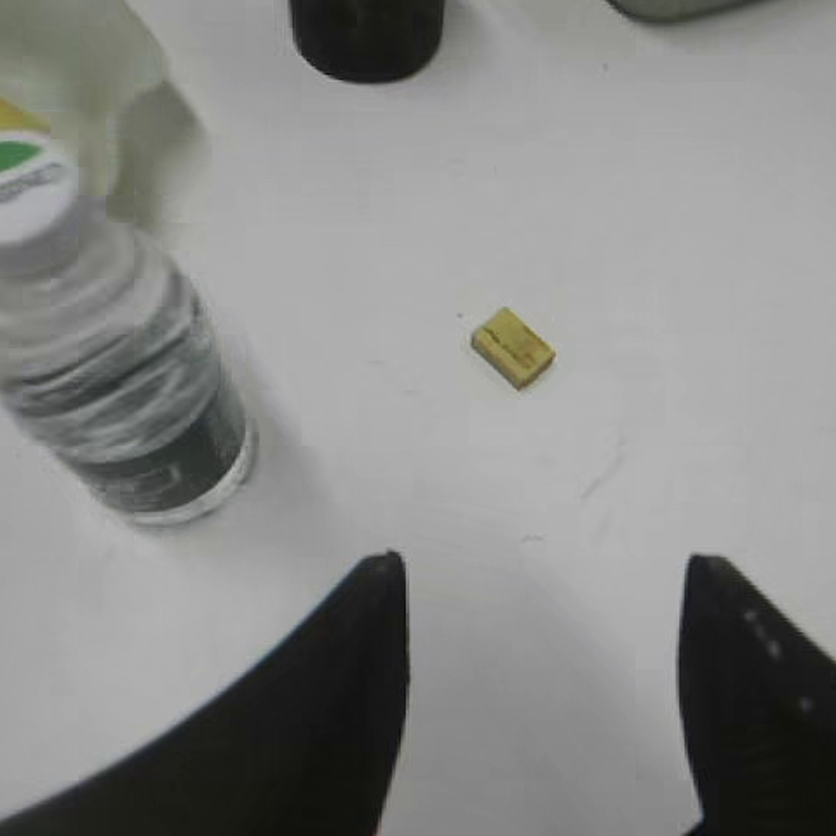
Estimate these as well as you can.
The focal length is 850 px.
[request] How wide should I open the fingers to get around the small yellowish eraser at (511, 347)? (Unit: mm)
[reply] 22mm.
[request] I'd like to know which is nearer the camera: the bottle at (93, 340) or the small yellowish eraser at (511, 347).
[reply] The bottle.
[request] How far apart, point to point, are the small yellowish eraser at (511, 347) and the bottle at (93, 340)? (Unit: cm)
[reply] 17.8cm.
